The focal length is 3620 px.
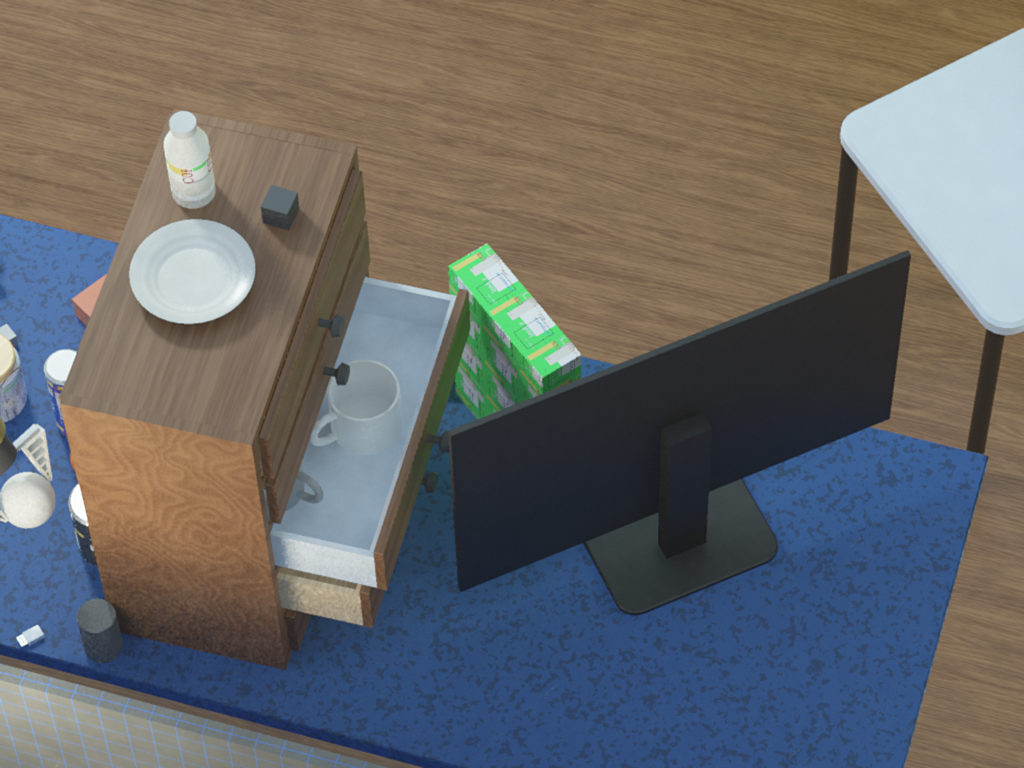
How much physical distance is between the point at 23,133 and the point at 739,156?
1.170 meters

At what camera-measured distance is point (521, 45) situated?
5.999 meters

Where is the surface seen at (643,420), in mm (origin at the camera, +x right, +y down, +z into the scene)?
(154, 43, 4252)

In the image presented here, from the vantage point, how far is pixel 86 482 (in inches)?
163.91

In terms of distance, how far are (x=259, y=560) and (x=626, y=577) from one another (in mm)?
515

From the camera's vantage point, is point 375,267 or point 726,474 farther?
point 375,267

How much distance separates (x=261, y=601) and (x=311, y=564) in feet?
0.324

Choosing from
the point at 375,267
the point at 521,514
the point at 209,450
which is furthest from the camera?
the point at 375,267

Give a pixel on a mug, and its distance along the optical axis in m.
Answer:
(363,410), 4.369 m

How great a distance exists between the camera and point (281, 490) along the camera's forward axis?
162.93 inches

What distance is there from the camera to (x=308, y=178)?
4.184 m

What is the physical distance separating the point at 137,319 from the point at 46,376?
0.467 m

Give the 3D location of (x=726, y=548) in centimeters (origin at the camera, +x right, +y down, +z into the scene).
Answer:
(26.7, 20.5, 450.5)

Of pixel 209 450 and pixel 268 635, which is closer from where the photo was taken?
pixel 209 450

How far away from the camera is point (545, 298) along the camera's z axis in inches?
225.48

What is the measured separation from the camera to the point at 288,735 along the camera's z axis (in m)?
5.321

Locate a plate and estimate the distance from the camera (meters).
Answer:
(192, 271), 4.113 meters

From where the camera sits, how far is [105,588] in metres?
4.378

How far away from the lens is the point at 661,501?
4.413 metres
